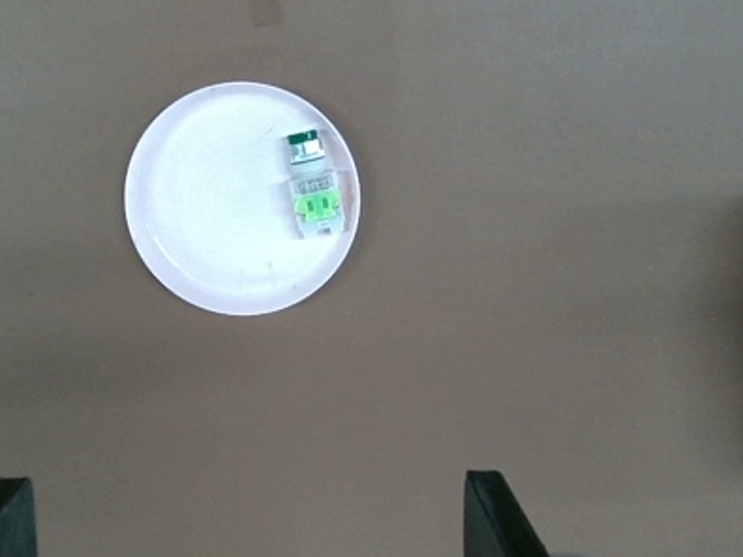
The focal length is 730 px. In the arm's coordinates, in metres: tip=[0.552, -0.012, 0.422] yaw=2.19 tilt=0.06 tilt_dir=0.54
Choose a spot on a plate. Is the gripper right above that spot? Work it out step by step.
Plate: pixel (209, 207)
Where the gripper would land: (290, 210)
Offset right in the picture ≈ -0.065 m
Offset up in the picture ≈ 0.005 m
Picture right, in the arm's axes = (cos(yaw), sin(yaw)) = (cos(2.19), sin(2.19)) = (-0.580, 0.814)
Picture up, in the arm's axes = (-sin(yaw), cos(yaw)) = (-0.814, -0.580)
Move = offset right × picture right + offset up × picture up = -0.065 × (-0.580, 0.814) + 0.005 × (-0.814, -0.580) = (0.034, -0.056) m
New position = tip + move = (0.552, -0.012) + (0.034, -0.056) = (0.586, -0.068) m
Distance to move = √(0.034² + (-0.056)²) = 0.066 m
Lined up (within 0.02 m)? 0.066 ≥ 0.02, so no
